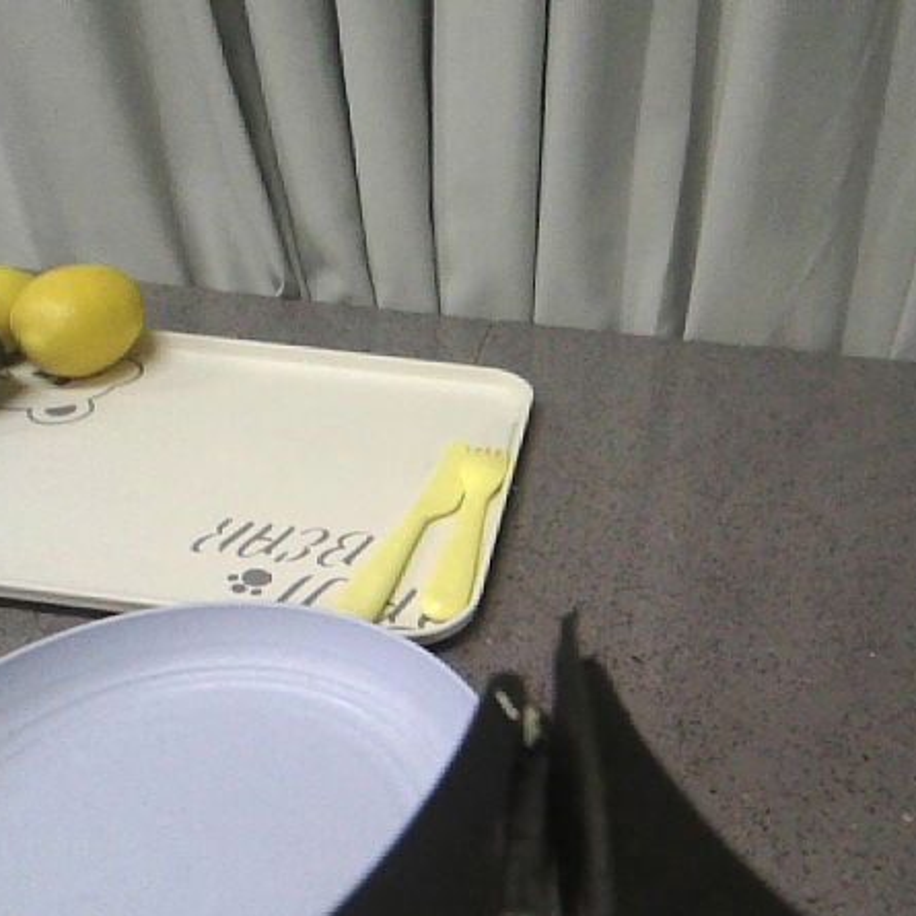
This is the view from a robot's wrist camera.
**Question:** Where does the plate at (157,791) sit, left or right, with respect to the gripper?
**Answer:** Easy: left.

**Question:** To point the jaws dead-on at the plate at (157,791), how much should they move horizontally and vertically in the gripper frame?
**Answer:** Move 5.5 in to the left and 6.6 in down.

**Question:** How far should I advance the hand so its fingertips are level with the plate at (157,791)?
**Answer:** Roughly 8.1 in.

